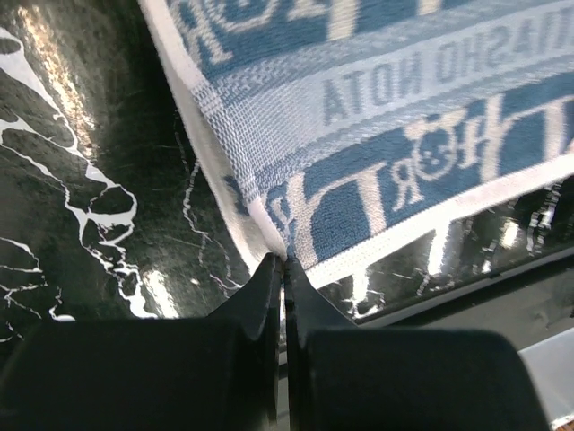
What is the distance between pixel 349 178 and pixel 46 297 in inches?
5.88

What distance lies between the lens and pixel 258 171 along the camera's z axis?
142mm

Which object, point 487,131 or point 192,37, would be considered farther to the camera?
point 487,131

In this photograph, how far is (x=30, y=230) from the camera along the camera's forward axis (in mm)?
140

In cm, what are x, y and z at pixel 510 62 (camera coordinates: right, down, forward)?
(10.5, -7.4, 16.3)

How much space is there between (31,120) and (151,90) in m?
0.04

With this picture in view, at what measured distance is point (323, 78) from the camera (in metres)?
0.14

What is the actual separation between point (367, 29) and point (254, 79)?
49 millimetres

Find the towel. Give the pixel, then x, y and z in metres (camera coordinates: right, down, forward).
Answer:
[404,108], at (0.051, -0.049, 0.154)

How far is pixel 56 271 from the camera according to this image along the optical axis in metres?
0.15

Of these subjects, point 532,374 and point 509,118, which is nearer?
point 509,118

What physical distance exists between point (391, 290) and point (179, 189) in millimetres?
166

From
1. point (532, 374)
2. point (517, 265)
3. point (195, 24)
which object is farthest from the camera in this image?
point (532, 374)

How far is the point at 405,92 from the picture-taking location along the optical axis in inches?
5.95

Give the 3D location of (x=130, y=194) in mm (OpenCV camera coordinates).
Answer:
(-66, -10, 145)

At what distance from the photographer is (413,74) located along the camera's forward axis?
0.488ft

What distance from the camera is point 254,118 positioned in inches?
5.27

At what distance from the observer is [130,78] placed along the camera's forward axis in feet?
0.40
